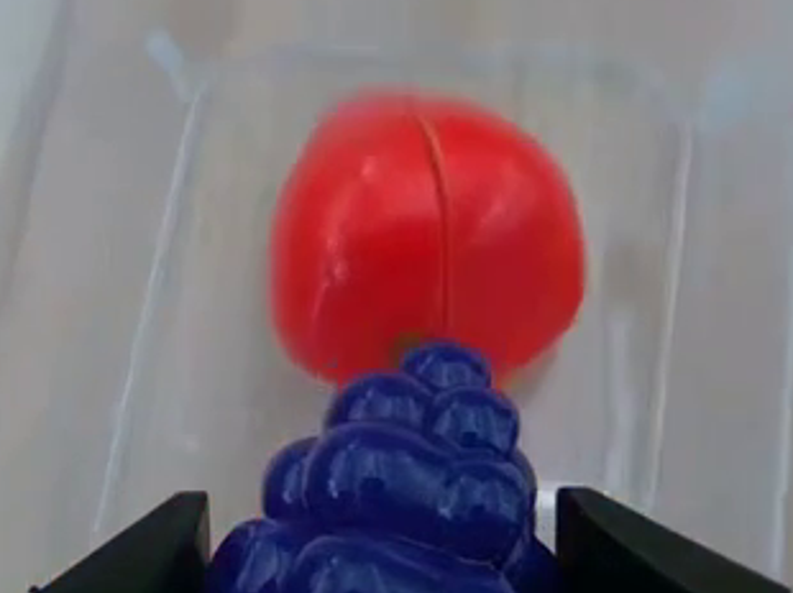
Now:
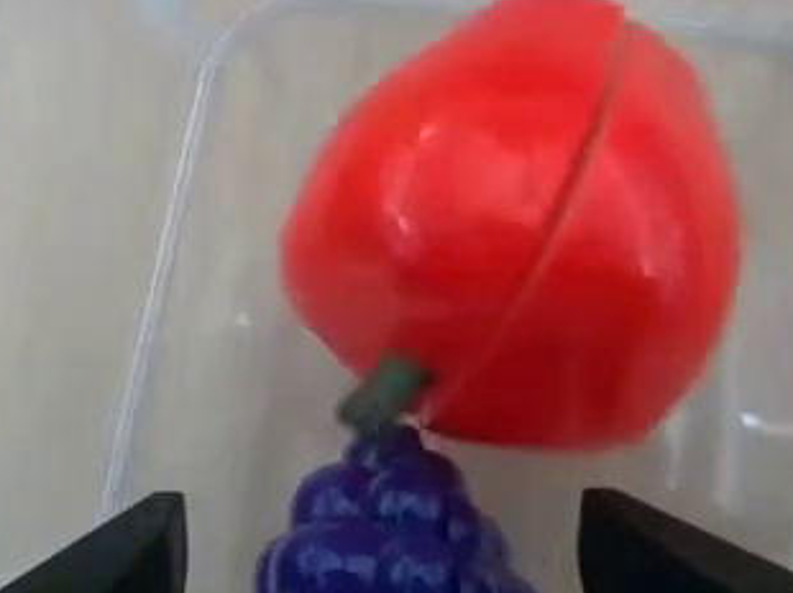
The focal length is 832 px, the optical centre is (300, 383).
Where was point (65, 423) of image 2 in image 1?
[111, 439]
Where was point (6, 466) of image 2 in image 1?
[60, 477]
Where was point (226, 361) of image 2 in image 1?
[246, 385]
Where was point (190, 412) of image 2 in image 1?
[217, 427]
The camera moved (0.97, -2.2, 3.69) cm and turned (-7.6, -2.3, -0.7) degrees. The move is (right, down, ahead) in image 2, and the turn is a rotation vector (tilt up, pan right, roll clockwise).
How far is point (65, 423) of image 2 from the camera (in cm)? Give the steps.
In image 1: (111, 439)
Lens distortion: small
With the camera's turn undone = (111, 439) rotated by (7.6, 2.3, 0.7) degrees = (146, 326)
Disparity in y = 326 - 423 = -97 px
Pixels from centre = 326 - 383 = -57 px
Depth = (focal length × move down - pixels from centre × move ahead) / disparity = (832 × (-2.2) - (-57) × 3.69) / (-97) = (-1830.4 - (-210.33)) / (-97) = -1620.07 / (-97) = 16.7 cm
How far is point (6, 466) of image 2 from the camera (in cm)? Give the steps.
In image 1: (60, 477)
Lens distortion: small
With the camera's turn undone = (60, 477) rotated by (7.6, 2.3, 0.7) degrees = (97, 363)
Disparity in y = 363 - 466 = -103 px
Pixels from centre = 363 - 383 = -20 px
Depth = (focal length × move down - pixels from centre × move ahead) / disparity = (832 × (-2.2) - (-20) × 3.69) / (-103) = (-1830.4 - (-73.8)) / (-103) = -1756.6 / (-103) = 17.1 cm
